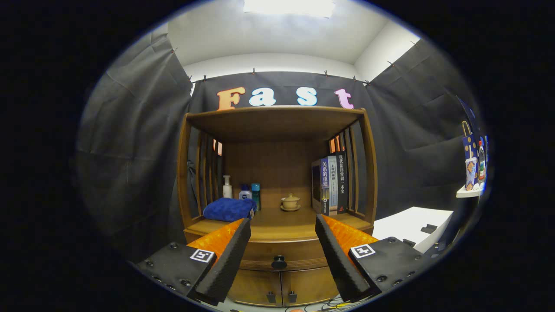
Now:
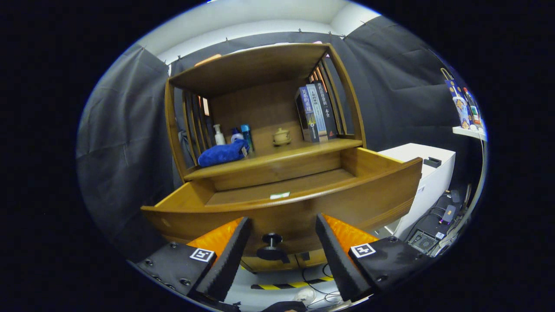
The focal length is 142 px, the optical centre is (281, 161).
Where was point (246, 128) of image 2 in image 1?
[257, 187]
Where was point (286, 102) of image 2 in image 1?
[302, 165]
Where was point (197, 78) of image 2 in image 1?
[217, 124]
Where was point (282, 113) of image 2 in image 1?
[296, 176]
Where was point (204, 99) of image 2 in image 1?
[219, 143]
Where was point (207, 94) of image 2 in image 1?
[223, 138]
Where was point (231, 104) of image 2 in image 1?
[246, 155]
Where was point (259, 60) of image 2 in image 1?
[287, 121]
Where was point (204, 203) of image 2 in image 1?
hidden
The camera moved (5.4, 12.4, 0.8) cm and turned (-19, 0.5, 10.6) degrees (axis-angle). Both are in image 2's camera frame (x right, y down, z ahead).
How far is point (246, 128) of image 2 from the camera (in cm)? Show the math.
Same point in image 1: (257, 187)
Lens distortion: too large to triangulate
Estimated depth ~ 65.3 cm
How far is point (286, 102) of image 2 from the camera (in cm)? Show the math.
Same point in image 1: (302, 165)
Lens distortion: too large to triangulate
Estimated depth ~ 69.0 cm
